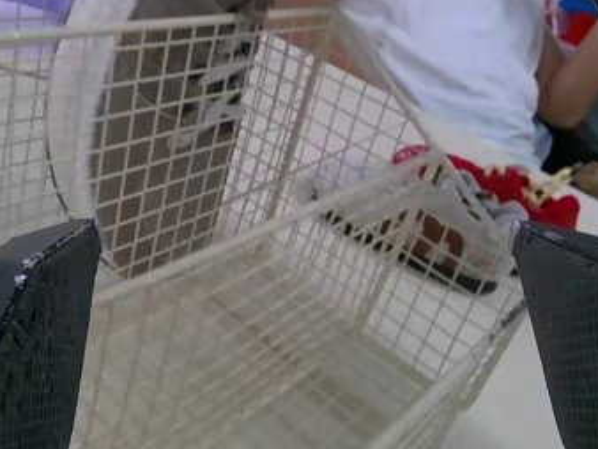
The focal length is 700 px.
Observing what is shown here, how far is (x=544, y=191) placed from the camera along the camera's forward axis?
55.1cm

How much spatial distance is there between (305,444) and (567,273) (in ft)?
0.91

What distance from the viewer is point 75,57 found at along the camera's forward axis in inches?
9.75

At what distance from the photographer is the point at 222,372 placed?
14.45 inches

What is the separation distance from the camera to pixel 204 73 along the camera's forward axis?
0.28m

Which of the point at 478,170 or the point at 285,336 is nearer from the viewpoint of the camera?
the point at 285,336

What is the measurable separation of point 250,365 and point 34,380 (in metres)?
0.31

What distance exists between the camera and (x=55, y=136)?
10.22 inches

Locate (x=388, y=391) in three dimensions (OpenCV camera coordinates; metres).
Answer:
(0.049, 0.093, 0.398)

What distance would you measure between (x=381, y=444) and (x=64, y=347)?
0.16 meters

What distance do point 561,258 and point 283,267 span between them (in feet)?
1.19

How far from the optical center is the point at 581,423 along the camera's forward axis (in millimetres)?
85

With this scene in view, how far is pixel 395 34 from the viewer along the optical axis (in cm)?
100.6

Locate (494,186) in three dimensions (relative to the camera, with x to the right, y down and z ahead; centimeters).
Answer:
(14.9, -3.0, 54.7)

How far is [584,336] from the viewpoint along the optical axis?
0.09m

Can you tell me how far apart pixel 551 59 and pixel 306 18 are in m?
0.87

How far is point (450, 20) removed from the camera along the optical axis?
1007 millimetres

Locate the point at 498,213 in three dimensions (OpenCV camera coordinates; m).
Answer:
(0.139, -0.009, 0.499)

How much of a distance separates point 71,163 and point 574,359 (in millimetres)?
215
